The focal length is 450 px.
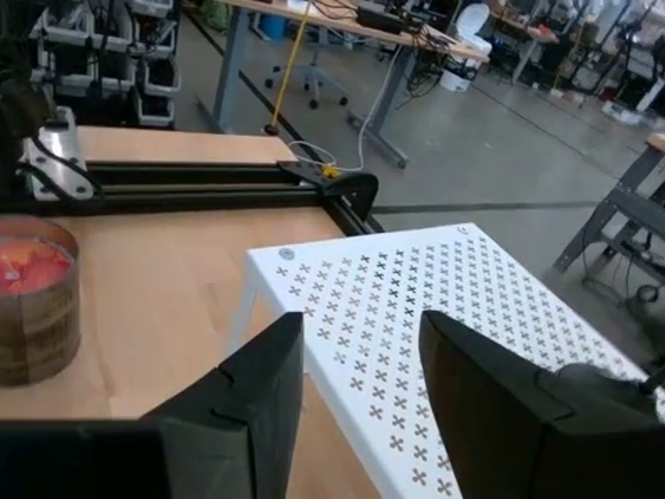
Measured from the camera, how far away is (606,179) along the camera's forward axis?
4179 mm

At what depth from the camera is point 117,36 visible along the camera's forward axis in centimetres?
171.9

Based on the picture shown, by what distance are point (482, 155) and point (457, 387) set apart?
3761 mm

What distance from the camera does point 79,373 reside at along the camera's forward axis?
0.308 m

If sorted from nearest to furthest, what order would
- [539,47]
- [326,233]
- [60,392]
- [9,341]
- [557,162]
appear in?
[9,341]
[60,392]
[326,233]
[557,162]
[539,47]

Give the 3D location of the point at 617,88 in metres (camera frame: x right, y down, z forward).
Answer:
(3.536, -2.007, 5.681)

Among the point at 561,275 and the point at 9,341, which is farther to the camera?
the point at 561,275

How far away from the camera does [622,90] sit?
18.478 feet

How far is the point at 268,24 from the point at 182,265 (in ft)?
12.685

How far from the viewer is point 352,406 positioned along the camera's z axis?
0.198 metres

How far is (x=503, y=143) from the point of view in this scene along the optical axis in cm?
402.0

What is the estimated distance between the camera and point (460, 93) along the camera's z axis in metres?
4.909

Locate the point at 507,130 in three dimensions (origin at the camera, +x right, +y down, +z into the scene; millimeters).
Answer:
(1670, -1131, 4348)

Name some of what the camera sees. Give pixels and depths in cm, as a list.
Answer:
- candle jar [7, 300]: 24.1 cm

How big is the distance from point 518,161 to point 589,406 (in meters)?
4.048

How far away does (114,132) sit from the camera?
1.834 ft

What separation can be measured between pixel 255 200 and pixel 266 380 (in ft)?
1.551

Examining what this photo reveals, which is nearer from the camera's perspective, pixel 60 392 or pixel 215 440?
pixel 215 440
